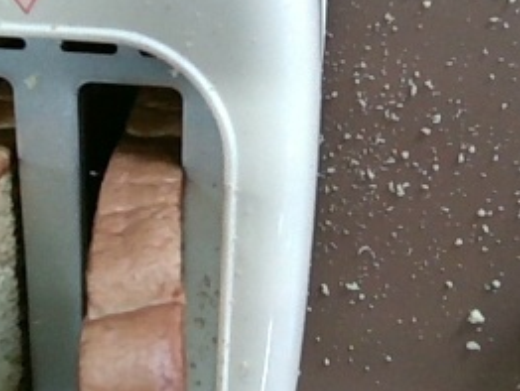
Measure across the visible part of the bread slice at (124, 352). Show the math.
True size ≈ 1.8 cm
Edge pixels: (80, 352), (183, 352)
Apparent size = 183 - 80 = 103 px
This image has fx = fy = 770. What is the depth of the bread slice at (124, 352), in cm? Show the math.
Distance = focal length * true size / apparent size = 770 * 1.8 / 103 = 13.5 cm
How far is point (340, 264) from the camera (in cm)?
36.7
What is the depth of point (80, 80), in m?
0.18
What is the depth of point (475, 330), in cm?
37.3
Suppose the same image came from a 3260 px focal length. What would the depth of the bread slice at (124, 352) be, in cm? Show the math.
Distance = focal length * true size / apparent size = 3260 * 1.8 / 103 = 57.0 cm
